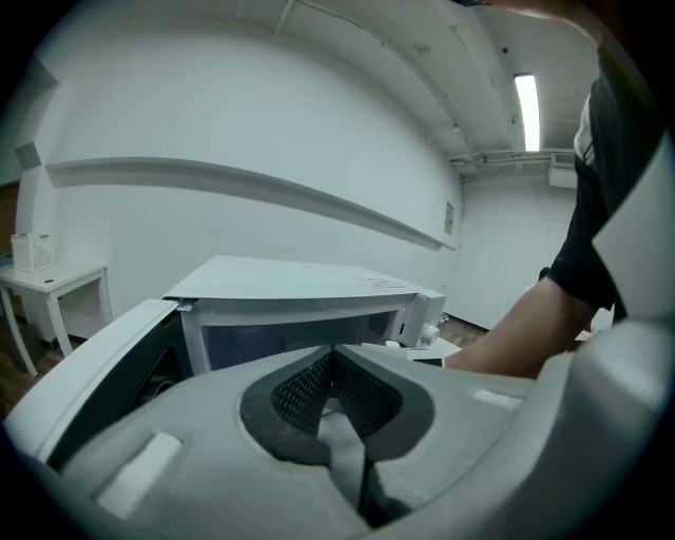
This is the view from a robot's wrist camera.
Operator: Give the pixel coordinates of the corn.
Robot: not in view
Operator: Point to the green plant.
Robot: not in view
